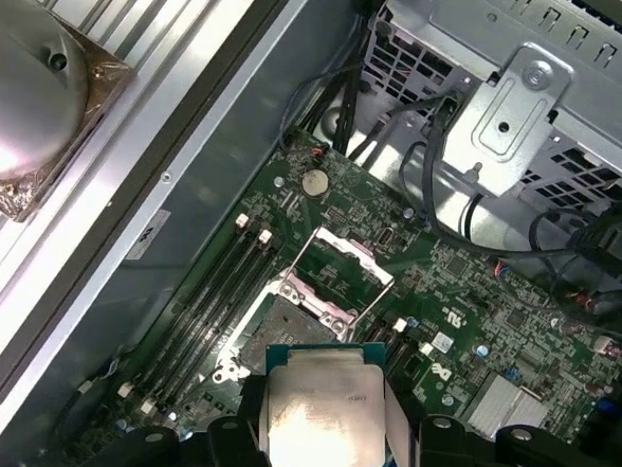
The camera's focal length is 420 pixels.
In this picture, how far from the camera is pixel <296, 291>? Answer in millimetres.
309mm.
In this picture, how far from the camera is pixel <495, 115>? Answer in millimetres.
240mm.
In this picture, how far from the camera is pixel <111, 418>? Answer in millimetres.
308mm.
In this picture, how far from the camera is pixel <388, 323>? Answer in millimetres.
300mm.
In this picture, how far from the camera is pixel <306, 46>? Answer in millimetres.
236mm.
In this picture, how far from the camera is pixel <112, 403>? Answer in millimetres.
310mm.
